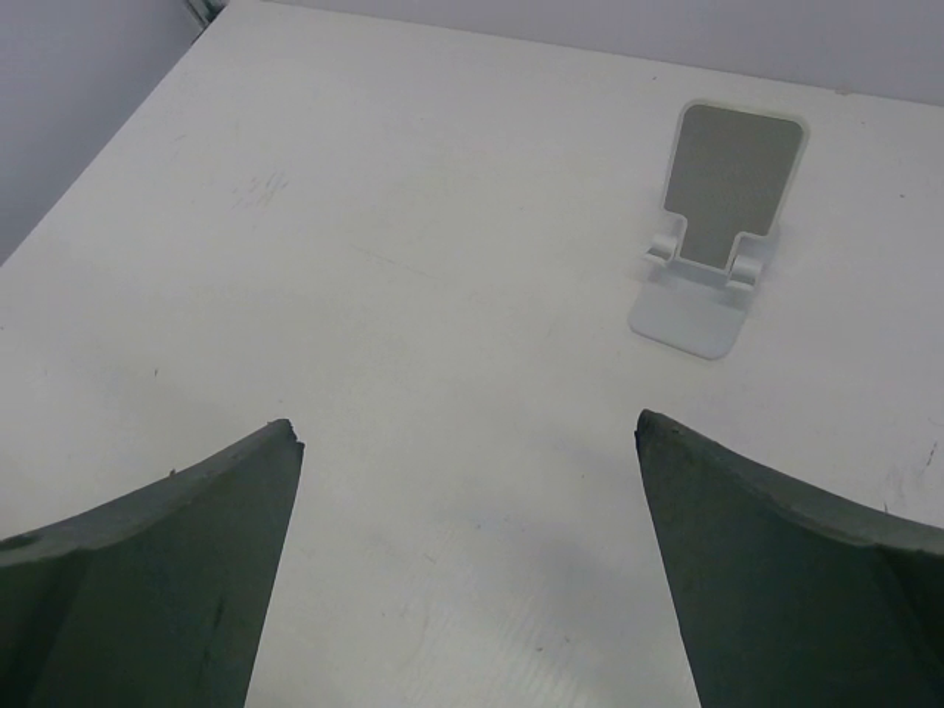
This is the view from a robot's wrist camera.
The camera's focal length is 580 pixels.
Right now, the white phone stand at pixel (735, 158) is 24.4 cm from the gripper tips.
